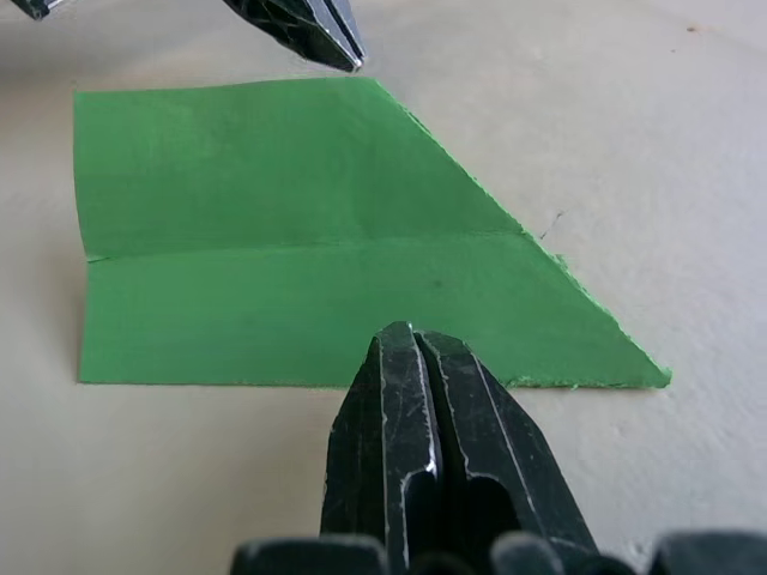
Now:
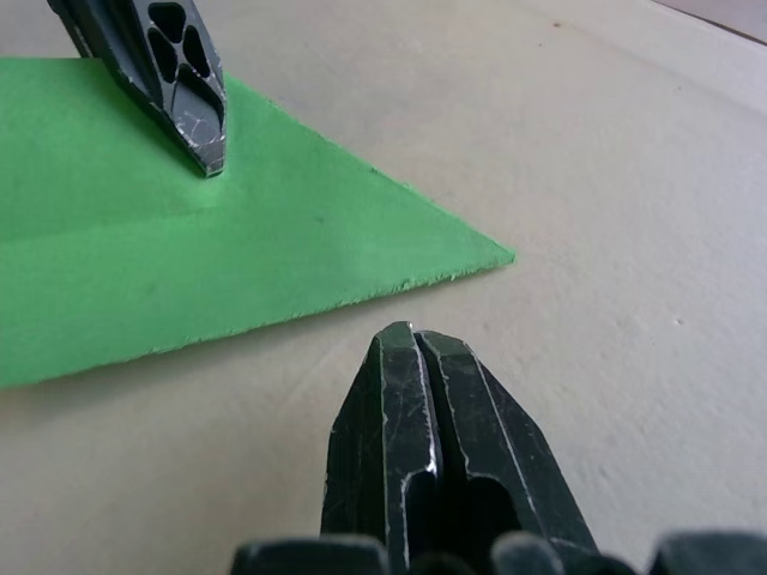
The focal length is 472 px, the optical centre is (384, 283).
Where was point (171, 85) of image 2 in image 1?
moved
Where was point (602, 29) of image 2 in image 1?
[744, 31]
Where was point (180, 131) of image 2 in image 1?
moved
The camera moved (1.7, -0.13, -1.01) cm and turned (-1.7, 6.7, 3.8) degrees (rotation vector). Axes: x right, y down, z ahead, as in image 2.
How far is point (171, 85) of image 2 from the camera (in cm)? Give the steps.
Match in image 1: it moved, so can't triangulate
Depth ≈ 13.5 cm
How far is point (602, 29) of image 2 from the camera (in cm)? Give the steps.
Match in image 1: (744, 31)
Lens distortion: small
With the camera's turn undone = (744, 31) rotated by (1.7, -6.7, -3.8) degrees = (652, 12)
Disparity in x = 652 - 602 = 50 px
Pixels from centre = 652 - 384 = 268 px
Depth = (focal length * move right - pixels from centre * move ahead) / disparity = (472 * 1.7 - 268 * (-1.01)) / 50 = (802.4 - (-270.68)) / 50 = 1073.08 / 50 = 21.5 cm
